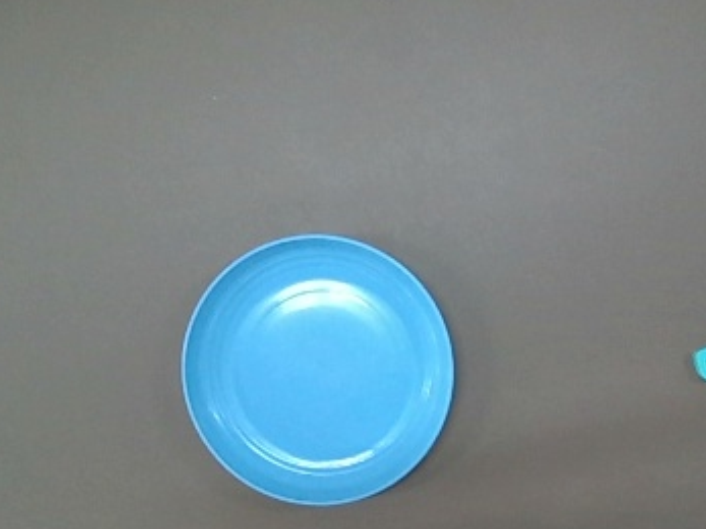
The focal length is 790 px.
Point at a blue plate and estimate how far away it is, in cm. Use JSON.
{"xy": [316, 346], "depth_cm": 59.0}
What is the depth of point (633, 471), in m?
0.601
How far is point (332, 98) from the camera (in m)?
0.577
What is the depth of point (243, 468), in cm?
58.4
